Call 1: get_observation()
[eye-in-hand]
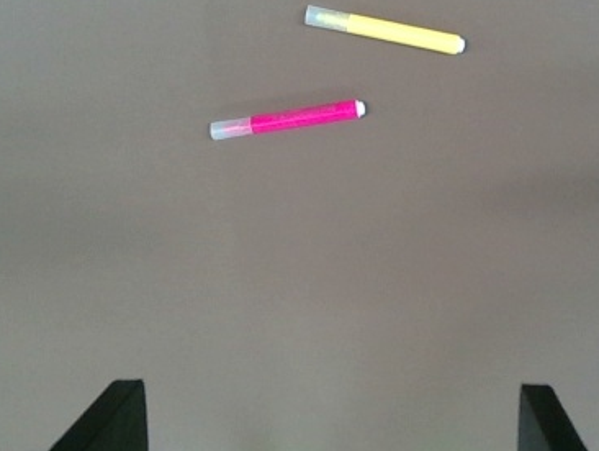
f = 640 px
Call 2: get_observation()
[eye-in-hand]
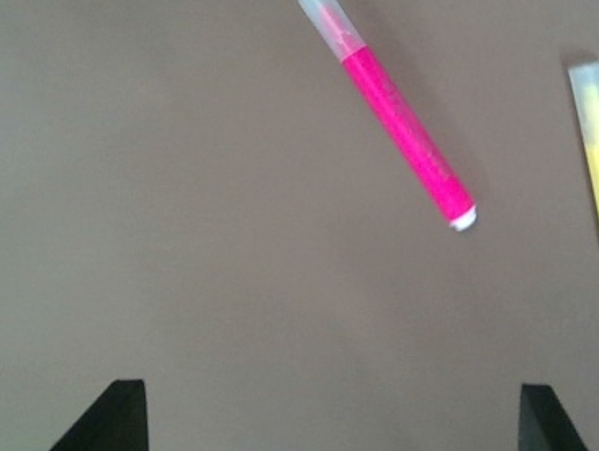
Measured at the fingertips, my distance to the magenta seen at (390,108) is sixteen centimetres.
